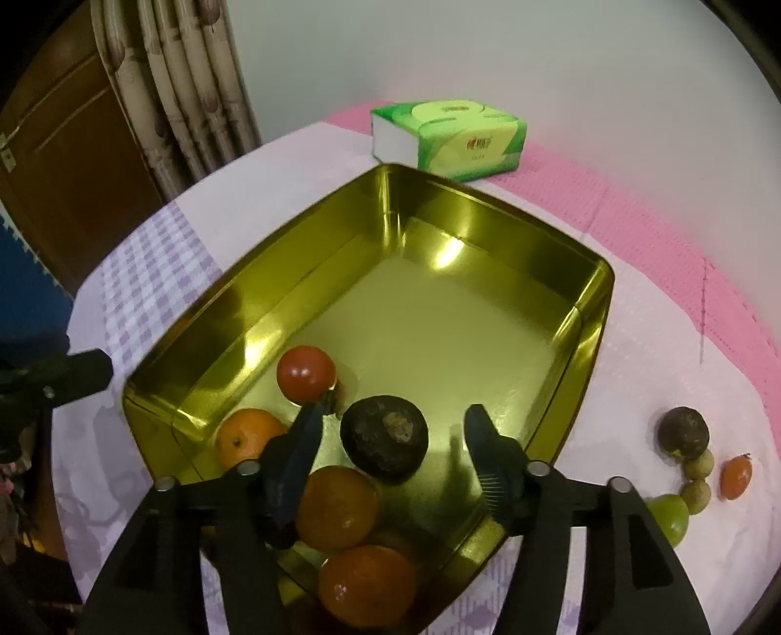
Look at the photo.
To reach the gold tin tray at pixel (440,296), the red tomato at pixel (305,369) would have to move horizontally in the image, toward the right.
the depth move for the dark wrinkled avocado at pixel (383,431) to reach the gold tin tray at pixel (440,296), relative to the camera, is farther
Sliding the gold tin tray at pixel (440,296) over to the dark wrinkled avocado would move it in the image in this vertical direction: down.
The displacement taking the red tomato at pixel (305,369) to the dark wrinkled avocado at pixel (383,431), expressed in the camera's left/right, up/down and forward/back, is 3.8 centimetres to the right, 2.3 centimetres down and 1.8 centimetres back.
